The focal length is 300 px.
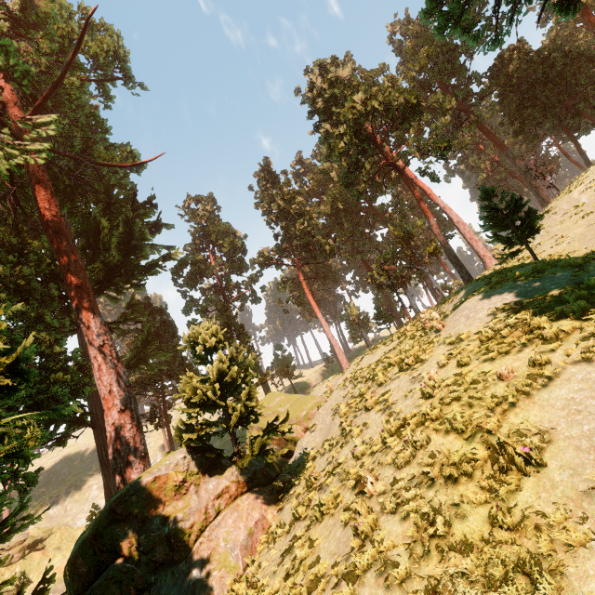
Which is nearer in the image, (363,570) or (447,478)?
(363,570)

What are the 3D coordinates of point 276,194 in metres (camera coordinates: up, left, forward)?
(13.65, 2.78, 39.53)

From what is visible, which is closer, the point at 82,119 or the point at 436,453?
the point at 436,453

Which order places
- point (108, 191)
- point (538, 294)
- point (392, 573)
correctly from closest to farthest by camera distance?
1. point (392, 573)
2. point (538, 294)
3. point (108, 191)

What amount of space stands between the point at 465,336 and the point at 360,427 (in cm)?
464

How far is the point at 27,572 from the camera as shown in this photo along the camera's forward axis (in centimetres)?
3925

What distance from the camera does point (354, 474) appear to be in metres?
8.09

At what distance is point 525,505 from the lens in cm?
441

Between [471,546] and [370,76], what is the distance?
1757 inches

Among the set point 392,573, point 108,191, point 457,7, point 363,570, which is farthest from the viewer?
point 108,191

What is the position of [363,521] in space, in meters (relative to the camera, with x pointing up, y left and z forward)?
(-4.25, -1.26, 5.66)

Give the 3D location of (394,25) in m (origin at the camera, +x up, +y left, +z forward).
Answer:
(43.33, -15.48, 47.41)

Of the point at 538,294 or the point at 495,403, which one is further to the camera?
the point at 538,294

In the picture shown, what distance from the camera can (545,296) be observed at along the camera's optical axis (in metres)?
8.95

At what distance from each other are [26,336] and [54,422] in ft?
22.7

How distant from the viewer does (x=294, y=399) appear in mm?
20953

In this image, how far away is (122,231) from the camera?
81.5 feet

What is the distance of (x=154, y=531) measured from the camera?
10039mm

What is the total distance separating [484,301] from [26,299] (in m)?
29.5

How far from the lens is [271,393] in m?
23.8

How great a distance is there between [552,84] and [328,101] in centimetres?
3224

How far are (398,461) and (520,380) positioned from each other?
126 inches

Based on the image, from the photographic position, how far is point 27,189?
82.3 ft
